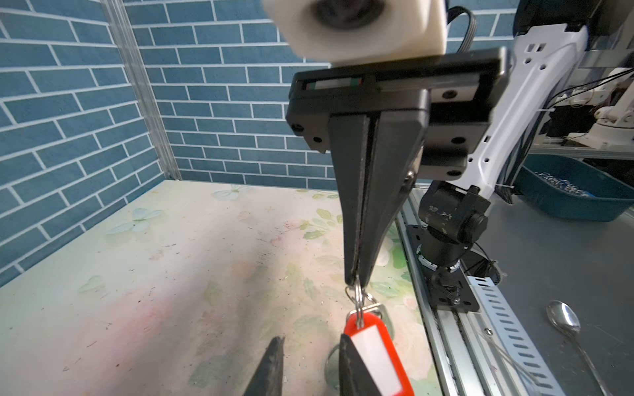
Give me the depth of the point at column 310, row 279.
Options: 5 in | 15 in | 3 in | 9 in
15 in
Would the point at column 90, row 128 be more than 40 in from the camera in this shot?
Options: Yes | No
No
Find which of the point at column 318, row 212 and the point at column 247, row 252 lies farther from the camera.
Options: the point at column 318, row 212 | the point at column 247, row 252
the point at column 318, row 212
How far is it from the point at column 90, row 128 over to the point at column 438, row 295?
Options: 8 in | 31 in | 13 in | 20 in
31 in
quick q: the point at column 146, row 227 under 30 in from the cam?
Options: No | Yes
Yes
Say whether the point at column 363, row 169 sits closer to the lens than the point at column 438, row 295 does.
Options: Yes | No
Yes
